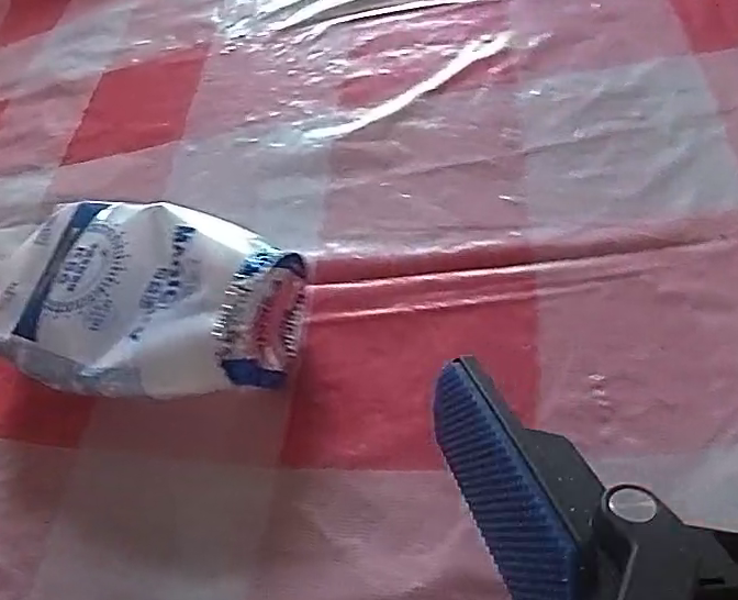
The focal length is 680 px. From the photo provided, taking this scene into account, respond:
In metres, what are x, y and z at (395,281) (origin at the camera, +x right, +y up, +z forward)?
(0.007, 0.004, 0.167)

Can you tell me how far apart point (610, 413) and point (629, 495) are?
0.169 ft

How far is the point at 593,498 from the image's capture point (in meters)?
0.087

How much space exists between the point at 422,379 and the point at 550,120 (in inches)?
3.17

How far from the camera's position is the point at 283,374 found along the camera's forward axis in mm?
157

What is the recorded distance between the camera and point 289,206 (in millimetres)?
190

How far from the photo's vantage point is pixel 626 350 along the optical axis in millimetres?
140

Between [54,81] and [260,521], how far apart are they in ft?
0.761

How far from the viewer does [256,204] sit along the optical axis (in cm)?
19.4

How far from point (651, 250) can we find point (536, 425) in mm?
49

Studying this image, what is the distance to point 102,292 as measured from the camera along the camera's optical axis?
16.1cm

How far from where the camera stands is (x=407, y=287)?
16.5cm

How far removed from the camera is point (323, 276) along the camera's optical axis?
0.570ft

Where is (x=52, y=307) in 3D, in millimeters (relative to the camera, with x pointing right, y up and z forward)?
(-82, -3, 164)

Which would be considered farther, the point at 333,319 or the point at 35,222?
the point at 35,222

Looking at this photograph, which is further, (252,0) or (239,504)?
(252,0)

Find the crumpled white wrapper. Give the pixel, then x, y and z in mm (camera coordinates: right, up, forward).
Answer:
[142,309], at (-54, -3, 156)
